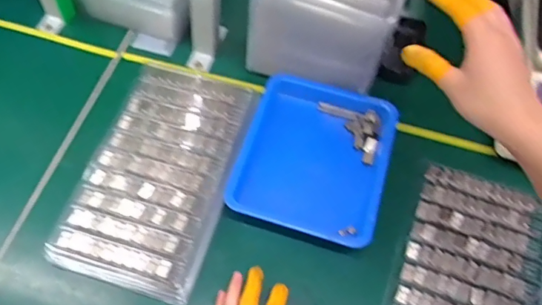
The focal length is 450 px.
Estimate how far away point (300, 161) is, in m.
0.55
